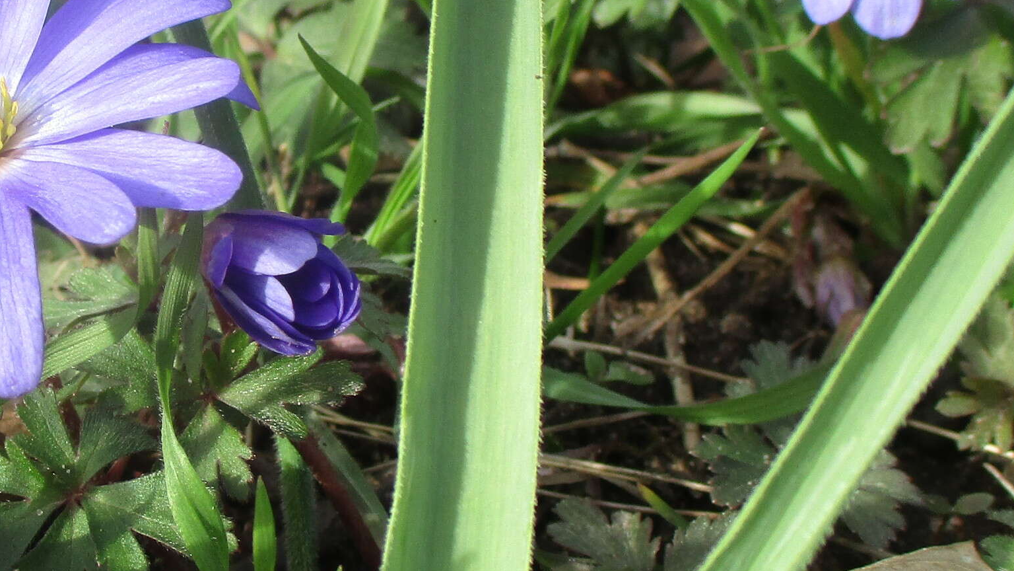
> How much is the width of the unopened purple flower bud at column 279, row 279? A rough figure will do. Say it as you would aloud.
one centimetre
